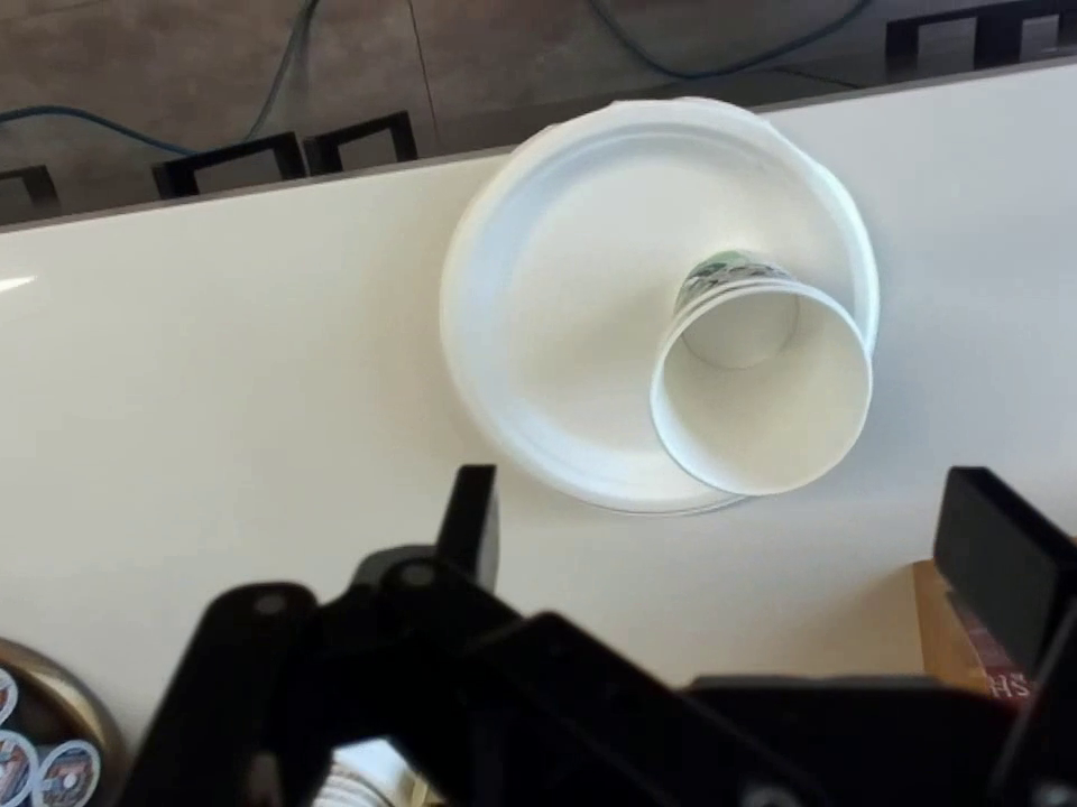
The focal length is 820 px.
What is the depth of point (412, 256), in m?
0.447
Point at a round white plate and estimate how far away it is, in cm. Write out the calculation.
Pixel: (568, 291)
Edge pixels: (509, 455), (789, 143)
Size in pixels = √((789 - 509)² + (455 - 143)²) = 419 px
Real size ≈ 22.0 cm
Depth = focal length · real size / size in pixels = 820 · 22.0 / 419 = 43.1 cm
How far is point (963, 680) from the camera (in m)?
0.418
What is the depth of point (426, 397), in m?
0.478
